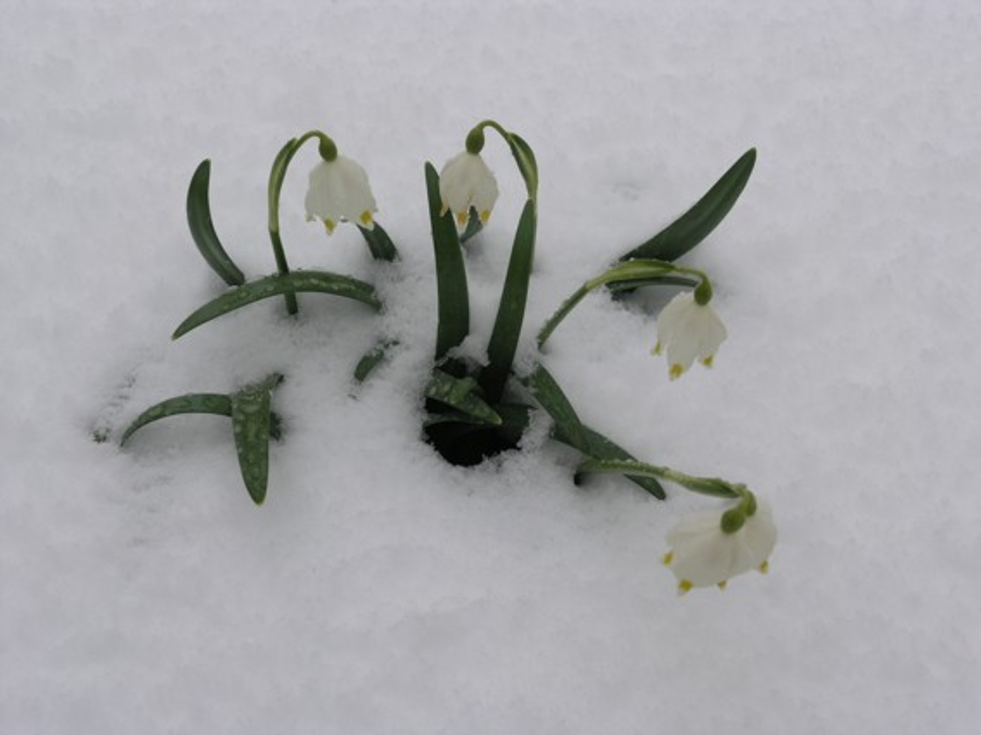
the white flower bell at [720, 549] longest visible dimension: 1 in
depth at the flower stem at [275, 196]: 17 in
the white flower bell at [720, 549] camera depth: 14 in
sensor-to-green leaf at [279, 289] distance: 18 in
